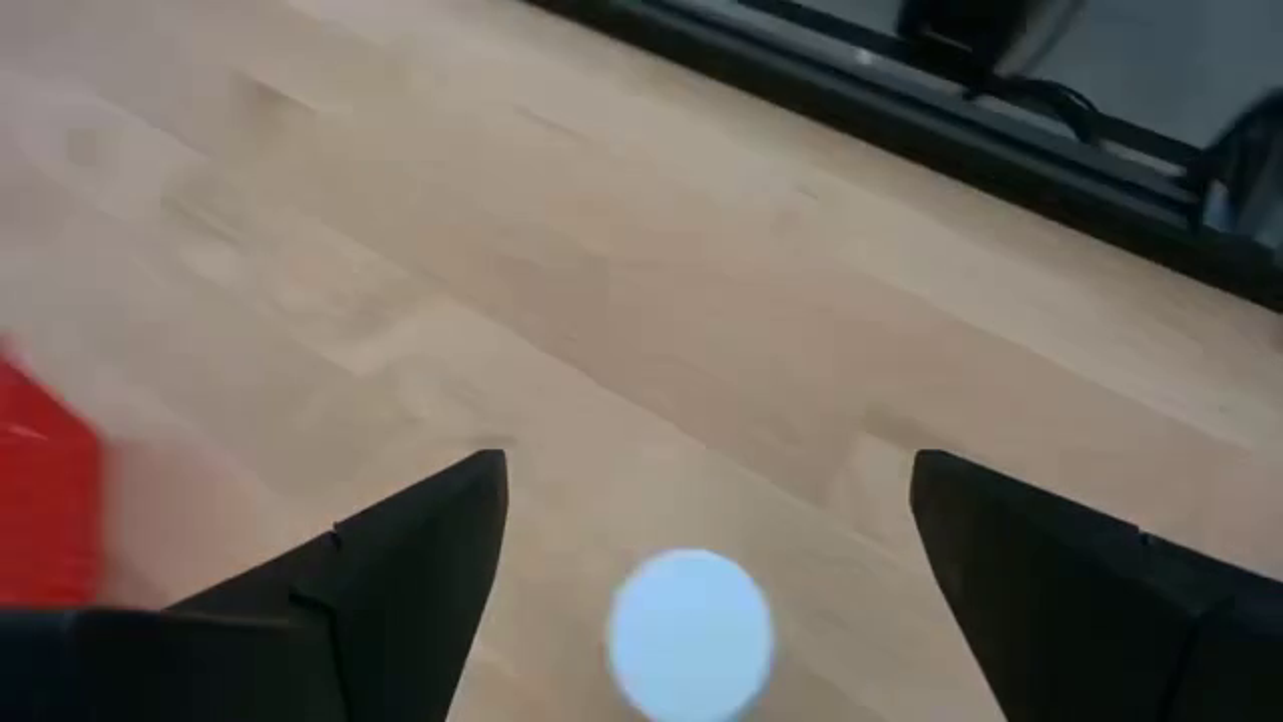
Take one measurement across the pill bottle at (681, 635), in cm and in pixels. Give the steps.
True size ~ 5.2 cm
Endpoints: (608, 635), (774, 635)
Size in the image = 774 - 608 = 166 px
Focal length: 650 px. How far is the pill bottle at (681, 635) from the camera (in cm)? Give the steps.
Distance = focal length * true size / size in the image = 650 * 5.2 / 166 = 20.4 cm
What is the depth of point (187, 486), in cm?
22.9
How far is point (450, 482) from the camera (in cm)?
9.0
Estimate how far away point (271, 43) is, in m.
0.327
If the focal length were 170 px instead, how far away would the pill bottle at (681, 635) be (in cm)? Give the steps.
Distance = focal length * true size / size in the image = 170 * 5.2 / 166 = 5.3 cm
